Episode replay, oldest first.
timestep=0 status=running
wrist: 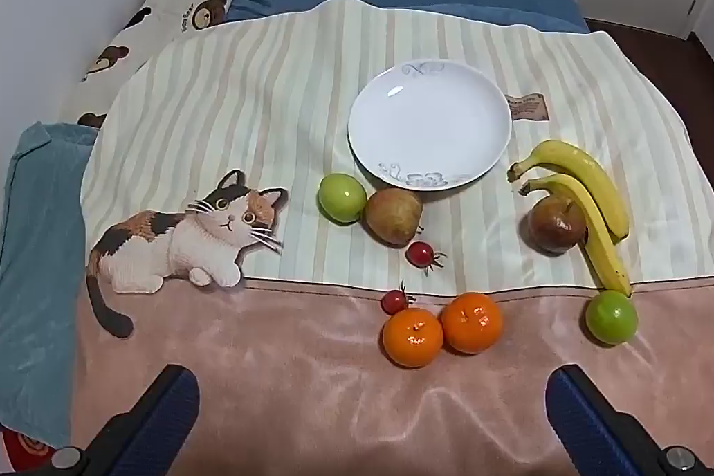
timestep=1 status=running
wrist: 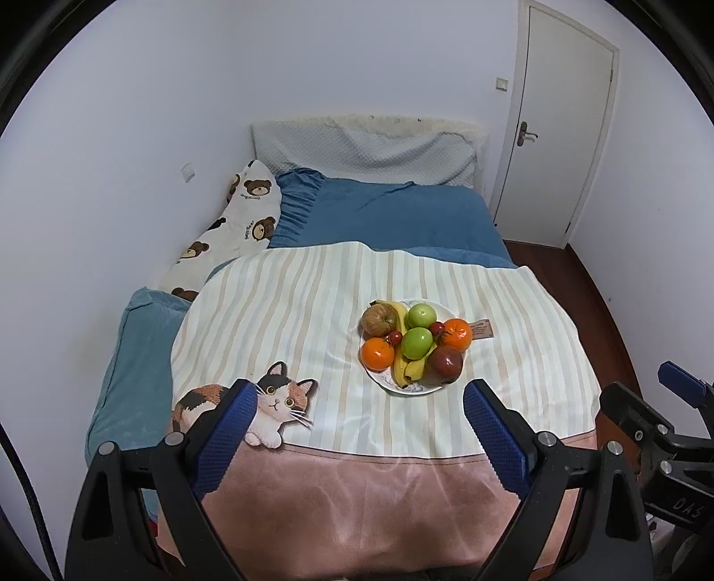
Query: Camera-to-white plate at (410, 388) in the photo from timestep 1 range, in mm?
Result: Roughly 460 mm
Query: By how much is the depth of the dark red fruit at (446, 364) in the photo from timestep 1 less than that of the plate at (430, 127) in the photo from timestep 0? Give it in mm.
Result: 86 mm
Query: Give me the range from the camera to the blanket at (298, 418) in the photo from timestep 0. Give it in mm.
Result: Roughly 366 mm
